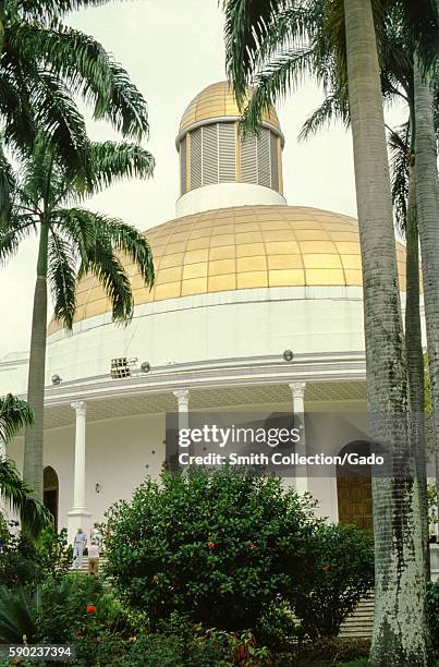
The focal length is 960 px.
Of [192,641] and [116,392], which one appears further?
[116,392]

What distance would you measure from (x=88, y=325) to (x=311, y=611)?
23643mm

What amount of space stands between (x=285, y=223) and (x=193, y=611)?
84.1 ft

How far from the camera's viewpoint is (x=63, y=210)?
2209 centimetres

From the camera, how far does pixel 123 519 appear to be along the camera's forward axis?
14031mm

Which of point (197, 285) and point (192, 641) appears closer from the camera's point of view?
point (192, 641)

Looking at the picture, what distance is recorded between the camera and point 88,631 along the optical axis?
37.0 ft

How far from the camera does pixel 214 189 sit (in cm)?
4678

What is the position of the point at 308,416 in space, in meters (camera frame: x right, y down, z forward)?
(2.97, 2.77, 31.94)

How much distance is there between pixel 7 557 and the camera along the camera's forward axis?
16.6 metres

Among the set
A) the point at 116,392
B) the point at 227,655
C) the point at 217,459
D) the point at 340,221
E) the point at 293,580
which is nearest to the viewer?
the point at 227,655

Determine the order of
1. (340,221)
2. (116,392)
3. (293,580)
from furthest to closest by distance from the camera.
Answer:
(340,221) → (116,392) → (293,580)

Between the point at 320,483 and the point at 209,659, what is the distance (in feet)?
73.4

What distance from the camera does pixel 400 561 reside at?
11039 mm

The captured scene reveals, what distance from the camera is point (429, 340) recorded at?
14.5 meters

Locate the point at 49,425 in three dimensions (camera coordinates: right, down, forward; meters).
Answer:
(-6.49, 3.52, 36.72)

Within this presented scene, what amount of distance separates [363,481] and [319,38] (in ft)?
65.1

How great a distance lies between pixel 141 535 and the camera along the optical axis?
13.6m

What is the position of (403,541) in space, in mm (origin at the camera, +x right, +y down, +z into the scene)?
(2124, 2394, 11086)

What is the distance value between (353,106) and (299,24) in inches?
193

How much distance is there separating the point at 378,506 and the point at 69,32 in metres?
10.5

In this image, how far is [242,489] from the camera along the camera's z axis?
13.9 metres

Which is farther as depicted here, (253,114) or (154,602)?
(253,114)
